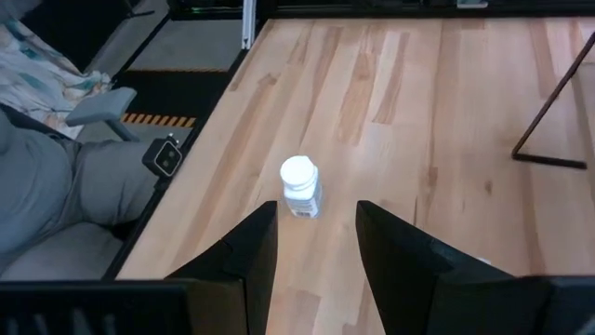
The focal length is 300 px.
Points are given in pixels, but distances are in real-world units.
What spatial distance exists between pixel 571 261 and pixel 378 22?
0.510 m

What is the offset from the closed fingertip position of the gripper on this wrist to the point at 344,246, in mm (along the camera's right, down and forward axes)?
(51, 80, 266)

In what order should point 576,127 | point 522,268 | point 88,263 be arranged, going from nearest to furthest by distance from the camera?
point 522,268, point 576,127, point 88,263

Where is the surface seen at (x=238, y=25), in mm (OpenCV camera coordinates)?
(-135, -335, 722)

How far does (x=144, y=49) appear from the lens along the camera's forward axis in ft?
8.454

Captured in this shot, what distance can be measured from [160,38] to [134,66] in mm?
373

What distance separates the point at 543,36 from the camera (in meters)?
0.505

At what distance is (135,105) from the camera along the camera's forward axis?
215.2 centimetres

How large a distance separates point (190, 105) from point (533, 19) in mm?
1875

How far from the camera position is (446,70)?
507mm

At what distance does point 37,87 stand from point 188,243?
7.717 ft

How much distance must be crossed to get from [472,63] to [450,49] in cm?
5.1

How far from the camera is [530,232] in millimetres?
341

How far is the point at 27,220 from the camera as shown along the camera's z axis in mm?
631

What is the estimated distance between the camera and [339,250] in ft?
1.222

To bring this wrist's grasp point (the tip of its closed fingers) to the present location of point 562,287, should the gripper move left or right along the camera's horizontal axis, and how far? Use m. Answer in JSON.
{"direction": "right", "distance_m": 0.021}

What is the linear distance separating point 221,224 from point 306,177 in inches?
6.20

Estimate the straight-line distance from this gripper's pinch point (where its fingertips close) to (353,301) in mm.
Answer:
270

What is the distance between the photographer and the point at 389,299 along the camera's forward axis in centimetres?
8.1

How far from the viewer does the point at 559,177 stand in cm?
36.9

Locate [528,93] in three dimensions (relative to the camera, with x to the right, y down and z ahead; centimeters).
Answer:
(34.8, -10.8, 44.7)

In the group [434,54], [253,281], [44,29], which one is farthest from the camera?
[44,29]

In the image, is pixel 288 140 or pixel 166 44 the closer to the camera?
pixel 288 140

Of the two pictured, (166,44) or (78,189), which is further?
(166,44)

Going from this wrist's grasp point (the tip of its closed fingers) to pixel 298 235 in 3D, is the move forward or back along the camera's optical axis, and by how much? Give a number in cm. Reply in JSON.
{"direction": "forward", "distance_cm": 28.5}

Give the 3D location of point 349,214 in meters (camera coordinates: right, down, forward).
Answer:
(0.071, 0.063, 0.397)

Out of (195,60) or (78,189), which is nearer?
(78,189)
